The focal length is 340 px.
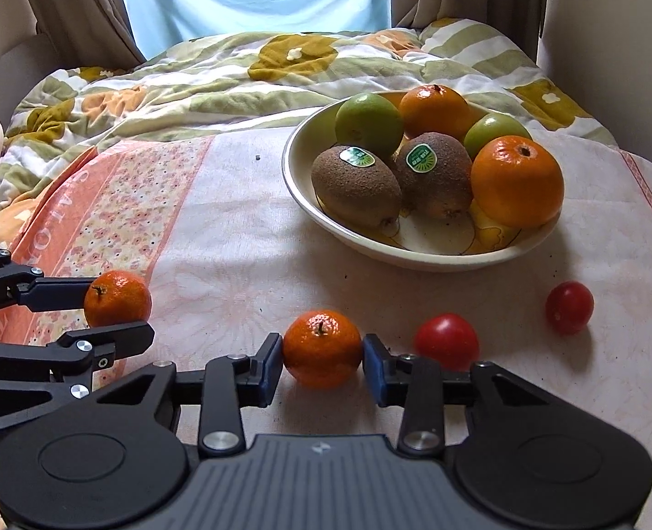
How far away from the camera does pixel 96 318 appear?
14.0 cm

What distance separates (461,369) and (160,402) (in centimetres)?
13.0

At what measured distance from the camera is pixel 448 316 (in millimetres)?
157

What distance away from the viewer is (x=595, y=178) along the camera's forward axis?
247 millimetres

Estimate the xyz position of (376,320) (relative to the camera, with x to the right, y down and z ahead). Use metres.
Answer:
(0.027, 0.030, 0.184)

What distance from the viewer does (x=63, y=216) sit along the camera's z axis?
26.8 centimetres

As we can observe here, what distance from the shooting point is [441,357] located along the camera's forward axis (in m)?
0.147

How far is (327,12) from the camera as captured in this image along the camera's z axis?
1.143 metres

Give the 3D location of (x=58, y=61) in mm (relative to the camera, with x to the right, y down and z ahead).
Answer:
(-1206, -918, 964)

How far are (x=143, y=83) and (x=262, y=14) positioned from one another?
637 millimetres

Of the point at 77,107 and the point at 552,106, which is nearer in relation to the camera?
the point at 552,106

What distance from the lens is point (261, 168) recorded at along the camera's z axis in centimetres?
27.6

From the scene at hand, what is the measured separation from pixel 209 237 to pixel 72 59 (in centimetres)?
161.3

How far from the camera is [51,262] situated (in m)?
0.232

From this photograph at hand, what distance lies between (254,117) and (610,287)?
0.724 metres

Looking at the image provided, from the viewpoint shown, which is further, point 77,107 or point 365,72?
point 77,107

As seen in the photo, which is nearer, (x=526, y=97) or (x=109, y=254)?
(x=109, y=254)

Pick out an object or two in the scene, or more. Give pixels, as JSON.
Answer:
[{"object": "bowl", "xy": [411, 251]}]
